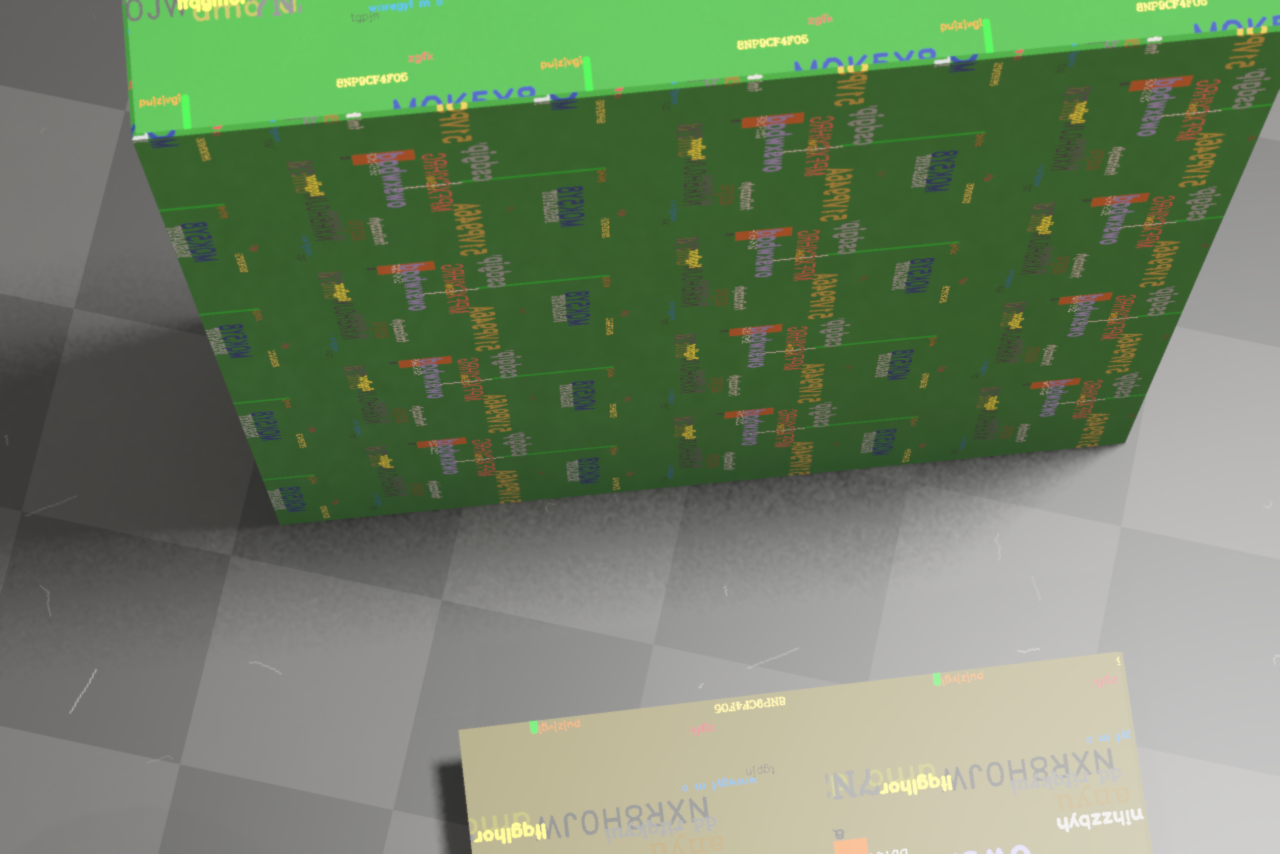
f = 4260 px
[request] From this vantage point, how far off is the spot at (1054,802)?
A) 923 mm B) 438 mm
[reply] A
[request] How far from the camera would you say the spot at (1270,119) is?
A) 663 mm B) 990 mm C) 1479 mm
[reply] B
[request] Quick one: depth of the spot at (1017,827)?
A) 922 mm B) 1596 mm
[reply] A
